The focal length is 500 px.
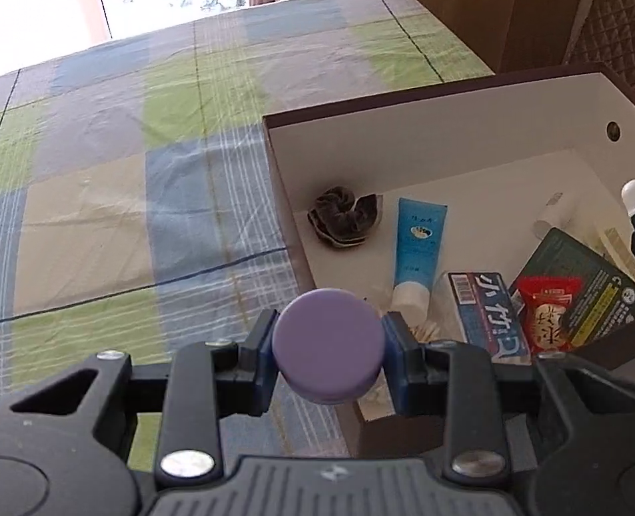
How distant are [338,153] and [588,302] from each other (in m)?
0.25

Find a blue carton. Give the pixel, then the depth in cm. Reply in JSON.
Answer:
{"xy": [486, 318], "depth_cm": 34.9}

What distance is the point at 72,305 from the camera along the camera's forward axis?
0.41 meters

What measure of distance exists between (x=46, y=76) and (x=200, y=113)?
0.29 metres

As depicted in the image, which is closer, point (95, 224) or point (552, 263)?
point (552, 263)

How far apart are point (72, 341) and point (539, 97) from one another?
0.48 metres

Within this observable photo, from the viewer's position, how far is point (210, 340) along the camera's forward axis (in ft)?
1.29

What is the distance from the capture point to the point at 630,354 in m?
0.33

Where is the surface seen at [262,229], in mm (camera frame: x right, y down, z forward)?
(-50, -26, 456)

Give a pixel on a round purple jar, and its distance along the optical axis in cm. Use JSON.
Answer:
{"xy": [329, 343], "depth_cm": 12.0}

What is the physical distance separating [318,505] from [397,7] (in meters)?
0.78

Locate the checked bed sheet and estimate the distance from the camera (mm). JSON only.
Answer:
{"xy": [78, 189], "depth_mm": 491}

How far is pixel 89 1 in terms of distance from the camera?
147.9 centimetres

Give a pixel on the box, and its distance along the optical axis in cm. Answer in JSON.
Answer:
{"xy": [437, 110], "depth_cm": 40.4}

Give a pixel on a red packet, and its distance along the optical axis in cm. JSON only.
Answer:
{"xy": [548, 322], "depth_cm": 34.1}

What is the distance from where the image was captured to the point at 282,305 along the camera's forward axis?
408 millimetres

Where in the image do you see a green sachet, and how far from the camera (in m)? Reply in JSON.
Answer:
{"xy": [590, 289], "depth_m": 0.362}

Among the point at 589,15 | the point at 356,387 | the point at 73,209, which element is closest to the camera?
the point at 356,387

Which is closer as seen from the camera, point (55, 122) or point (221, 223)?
point (221, 223)

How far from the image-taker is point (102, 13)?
1.53 m

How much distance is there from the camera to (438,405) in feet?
0.34

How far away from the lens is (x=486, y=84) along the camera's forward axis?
1.298 ft

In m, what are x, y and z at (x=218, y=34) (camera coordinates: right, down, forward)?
(-0.148, -0.322, 0.662)
